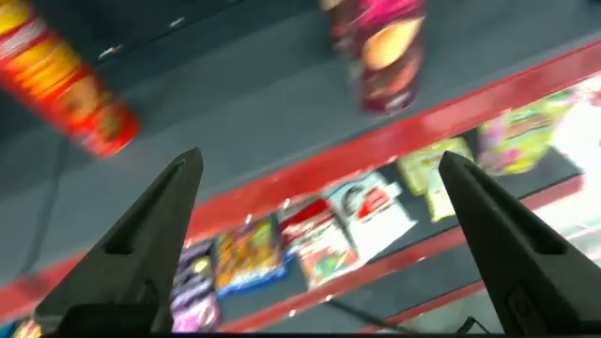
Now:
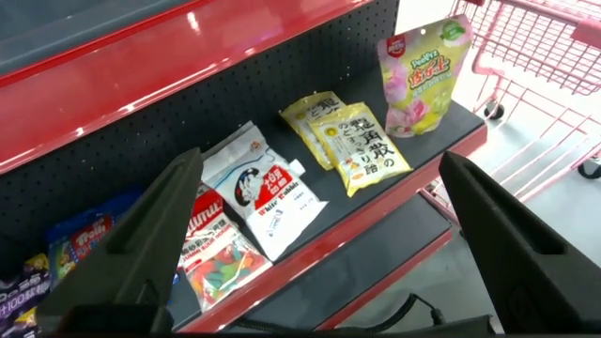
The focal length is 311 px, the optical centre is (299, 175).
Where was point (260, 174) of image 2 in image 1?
[363, 192]
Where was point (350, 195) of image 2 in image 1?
[435, 221]
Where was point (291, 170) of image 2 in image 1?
[388, 192]
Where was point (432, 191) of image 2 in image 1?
hidden
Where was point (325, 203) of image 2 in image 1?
[415, 222]
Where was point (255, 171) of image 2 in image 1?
[360, 189]
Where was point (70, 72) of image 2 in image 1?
[306, 171]
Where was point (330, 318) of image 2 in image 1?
[399, 313]
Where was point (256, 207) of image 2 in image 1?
[358, 217]
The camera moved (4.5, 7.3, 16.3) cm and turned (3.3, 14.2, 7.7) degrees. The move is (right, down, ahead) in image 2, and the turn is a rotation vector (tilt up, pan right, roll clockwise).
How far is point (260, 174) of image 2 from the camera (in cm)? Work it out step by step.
In image 1: (363, 192)
Lens distortion: small
Corrected for the turn = (363, 192) rotated by (-3.3, -14.2, -7.7) degrees = (288, 206)
Parallax in y = 206 - 174 = 32 px
Pixels from centre = 206 - 175 = 31 px
Depth = (focal length * move down - pixels from centre * move ahead) / parallax = (311 * 7.3 - 31 * 16.3) / 32 = (2270.3 - 505.3) / 32 = 1765 / 32 = 55.2 cm
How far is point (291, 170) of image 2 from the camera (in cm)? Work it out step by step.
In image 1: (388, 192)
Lens distortion: small
Corrected for the turn = (388, 192) rotated by (-3.3, -14.2, -7.7) degrees = (312, 202)
Parallax in y = 202 - 170 = 32 px
Pixels from centre = 202 - 175 = 27 px
Depth = (focal length * move down - pixels from centre * move ahead) / parallax = (311 * 7.3 - 27 * 16.3) / 32 = (2270.3 - 440.1) / 32 = 1830.2 / 32 = 57.2 cm
